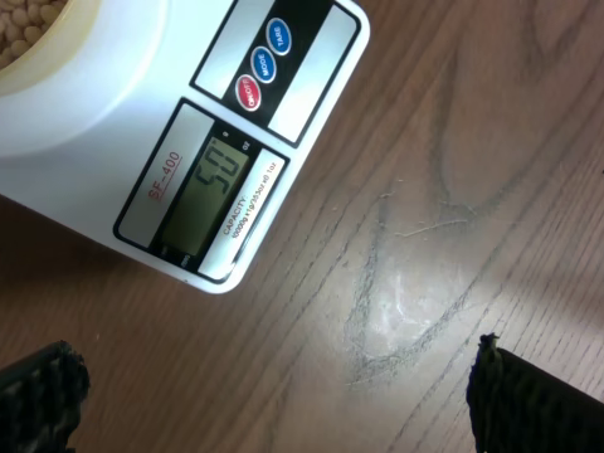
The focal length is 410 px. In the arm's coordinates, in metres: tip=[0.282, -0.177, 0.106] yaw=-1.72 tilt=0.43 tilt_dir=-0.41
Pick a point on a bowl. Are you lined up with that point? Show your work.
Bowl: pixel (64, 69)
Going straight down, the gripper lands at: (252, 283)
Offset right in the image ~ -0.073 m
Offset up in the image ~ 0.090 m
Image right, in the arm's axes = (cos(yaw), sin(yaw)) = (cos(-1.72), sin(-1.72)) = (-0.149, -0.989)
Image up, in the arm's axes = (-sin(yaw), cos(yaw)) = (0.989, -0.149)
Move = offset right * image right + offset up * image up = -0.073 * (-0.149, -0.989) + 0.090 * (0.989, -0.149) = (0.100, 0.059) m
Target = tip + move = (0.282, -0.177) + (0.100, 0.059) = (0.382, -0.118) m
Distance to move = sqrt(0.100**2 + 0.059**2) = 0.116 m
Lined up (within 0.02 m)? 0.116 >= 0.02, so no
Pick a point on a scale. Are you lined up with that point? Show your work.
Scale: pixel (291, 50)
Going straight down, the gripper lands at: (252, 283)
Offset right in the image ~ 0.016 m
Offset up in the image ~ 0.110 m
Image right, in the arm's axes = (cos(yaw), sin(yaw)) = (cos(-1.72), sin(-1.72)) = (-0.149, -0.989)
Image up, in the arm's axes = (-sin(yaw), cos(yaw)) = (0.989, -0.149)
Move = offset right * image right + offset up * image up = 0.016 * (-0.149, -0.989) + 0.110 * (0.989, -0.149) = (0.106, -0.032) m
Target = tip + move = (0.282, -0.177) + (0.106, -0.032) = (0.388, -0.209) m
Distance to move = sqrt(0.106**2 + (-0.032)**2) = 0.111 m
Lined up (within 0.02 m)? 0.111 >= 0.02, so no
